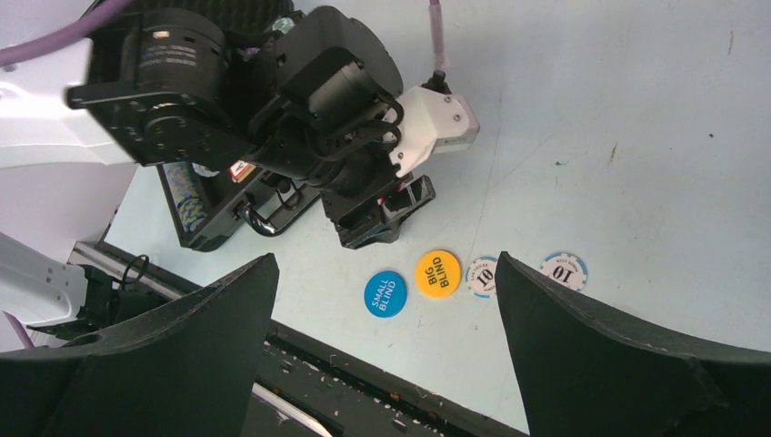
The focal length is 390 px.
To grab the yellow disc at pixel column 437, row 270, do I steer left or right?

Right.

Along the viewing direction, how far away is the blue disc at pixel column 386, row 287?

43.1 cm.

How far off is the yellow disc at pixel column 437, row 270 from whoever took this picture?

41.0 cm.

